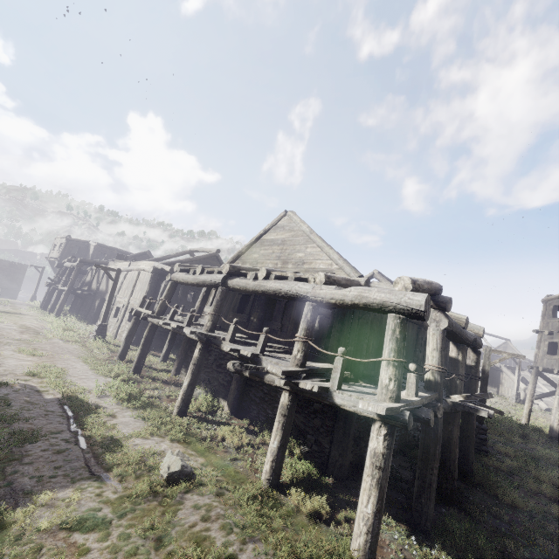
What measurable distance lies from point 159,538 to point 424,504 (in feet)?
18.4

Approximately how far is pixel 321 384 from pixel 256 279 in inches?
170

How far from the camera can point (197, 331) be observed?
31.7 feet

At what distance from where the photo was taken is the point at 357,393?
6.12 meters

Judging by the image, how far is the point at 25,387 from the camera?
8594 millimetres

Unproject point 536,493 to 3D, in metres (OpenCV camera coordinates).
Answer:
(8.88, 7.37, 9.65)

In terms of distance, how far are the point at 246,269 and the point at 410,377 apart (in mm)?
6917

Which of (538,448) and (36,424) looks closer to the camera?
(36,424)

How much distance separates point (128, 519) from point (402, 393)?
18.9 feet

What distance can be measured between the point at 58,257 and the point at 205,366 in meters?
30.4

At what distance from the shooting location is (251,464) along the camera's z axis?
7.59m

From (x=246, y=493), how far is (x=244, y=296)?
27.0 ft

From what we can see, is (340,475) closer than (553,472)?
Yes

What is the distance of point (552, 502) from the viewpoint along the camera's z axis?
30.3 feet

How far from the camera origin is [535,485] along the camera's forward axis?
977 cm

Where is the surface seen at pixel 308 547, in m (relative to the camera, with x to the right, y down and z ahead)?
(0.51, 4.62, 4.82)

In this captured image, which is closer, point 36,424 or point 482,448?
point 36,424

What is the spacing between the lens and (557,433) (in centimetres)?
1892

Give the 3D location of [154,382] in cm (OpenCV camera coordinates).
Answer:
(-568, 465, 1267)

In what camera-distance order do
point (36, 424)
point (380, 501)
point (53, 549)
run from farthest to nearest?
point (36, 424)
point (380, 501)
point (53, 549)

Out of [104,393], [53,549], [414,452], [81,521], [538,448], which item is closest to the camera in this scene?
[53,549]

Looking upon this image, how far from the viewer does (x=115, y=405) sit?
8750 millimetres

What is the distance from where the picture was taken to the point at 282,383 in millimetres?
6387
